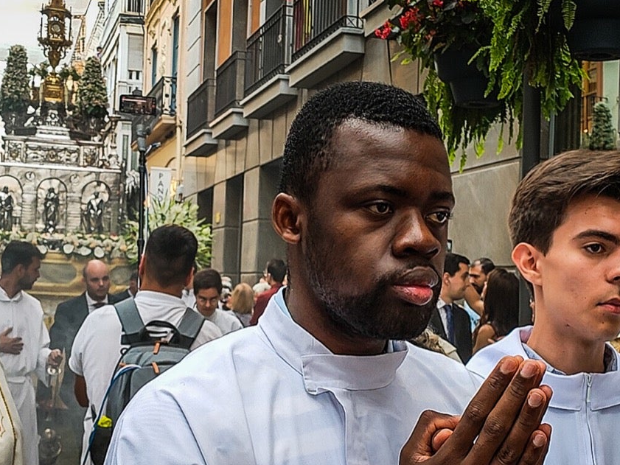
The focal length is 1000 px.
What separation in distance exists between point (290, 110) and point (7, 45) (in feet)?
9.97

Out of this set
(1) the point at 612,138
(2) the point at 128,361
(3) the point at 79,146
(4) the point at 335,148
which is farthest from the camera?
(3) the point at 79,146

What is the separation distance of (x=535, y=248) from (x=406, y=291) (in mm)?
951

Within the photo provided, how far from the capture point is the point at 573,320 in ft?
7.23

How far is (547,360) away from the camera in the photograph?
225 centimetres

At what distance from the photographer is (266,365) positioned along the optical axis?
1.57m

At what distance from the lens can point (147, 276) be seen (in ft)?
15.9

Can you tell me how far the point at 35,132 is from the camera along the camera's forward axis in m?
7.92

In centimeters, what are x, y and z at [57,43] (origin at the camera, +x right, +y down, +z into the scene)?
(-195, -146, 781)

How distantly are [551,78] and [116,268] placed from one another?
4680mm

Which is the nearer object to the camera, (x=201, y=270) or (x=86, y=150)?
(x=201, y=270)

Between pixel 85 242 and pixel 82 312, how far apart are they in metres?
0.76

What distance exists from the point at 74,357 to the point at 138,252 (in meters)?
2.76

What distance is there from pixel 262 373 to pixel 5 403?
266cm

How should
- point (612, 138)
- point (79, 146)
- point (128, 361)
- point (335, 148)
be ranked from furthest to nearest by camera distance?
point (79, 146) → point (612, 138) → point (128, 361) → point (335, 148)

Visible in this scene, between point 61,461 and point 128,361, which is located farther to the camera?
point 61,461

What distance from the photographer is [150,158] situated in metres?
8.54

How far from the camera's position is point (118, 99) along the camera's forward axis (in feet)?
27.3

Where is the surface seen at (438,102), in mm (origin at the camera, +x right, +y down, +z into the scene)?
(540, -548, 4186)

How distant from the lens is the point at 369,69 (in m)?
8.98

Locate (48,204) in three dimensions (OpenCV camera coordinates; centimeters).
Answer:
(-201, -21, 776)

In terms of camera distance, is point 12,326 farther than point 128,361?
Yes

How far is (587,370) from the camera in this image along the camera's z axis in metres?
2.24
